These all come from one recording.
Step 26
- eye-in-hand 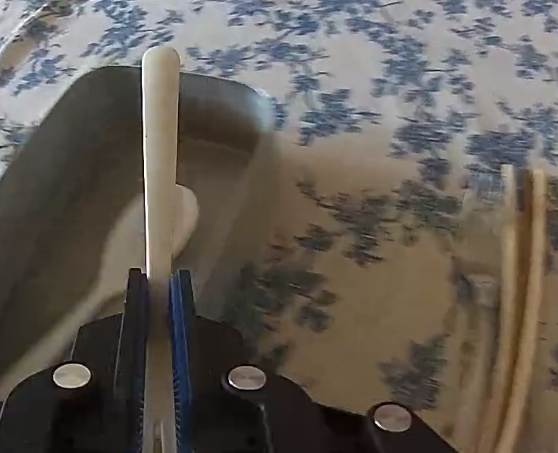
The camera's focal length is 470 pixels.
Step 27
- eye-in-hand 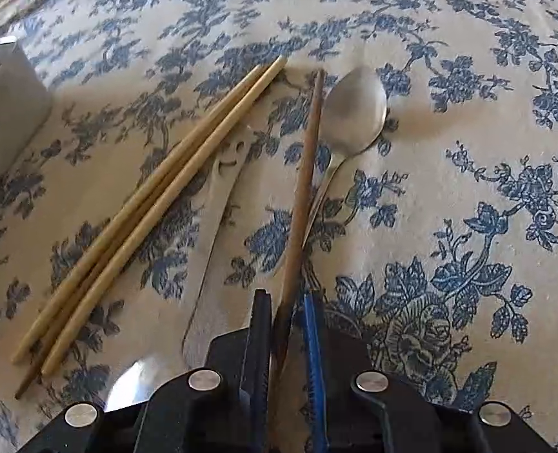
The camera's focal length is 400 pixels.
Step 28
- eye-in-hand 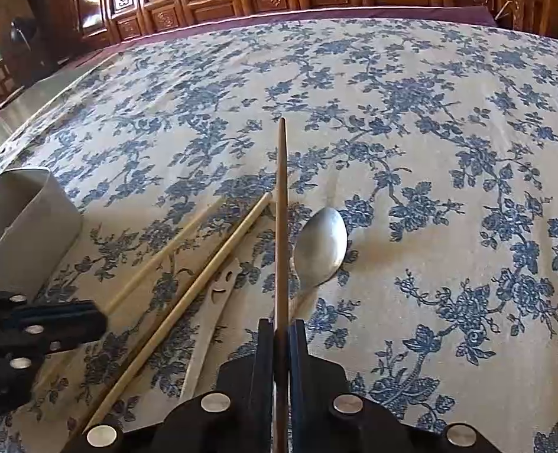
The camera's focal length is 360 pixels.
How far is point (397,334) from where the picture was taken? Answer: 16.3 cm
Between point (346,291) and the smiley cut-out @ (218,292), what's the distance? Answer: 7.1 cm
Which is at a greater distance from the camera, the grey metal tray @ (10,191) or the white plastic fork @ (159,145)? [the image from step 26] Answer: the grey metal tray
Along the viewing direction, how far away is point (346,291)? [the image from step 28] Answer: 18.6 cm
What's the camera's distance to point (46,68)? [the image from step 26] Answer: 33.5 cm
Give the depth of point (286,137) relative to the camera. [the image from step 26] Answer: 28.2 cm
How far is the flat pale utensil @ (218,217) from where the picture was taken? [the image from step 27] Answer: 16.0 cm
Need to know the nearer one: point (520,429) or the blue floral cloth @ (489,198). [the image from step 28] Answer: point (520,429)
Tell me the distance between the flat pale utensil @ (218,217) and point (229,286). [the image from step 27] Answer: 3.1 cm
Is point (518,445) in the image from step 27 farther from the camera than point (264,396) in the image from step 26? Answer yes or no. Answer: no
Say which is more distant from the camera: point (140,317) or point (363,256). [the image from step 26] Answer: point (363,256)
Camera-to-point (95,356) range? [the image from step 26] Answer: 8.5 cm
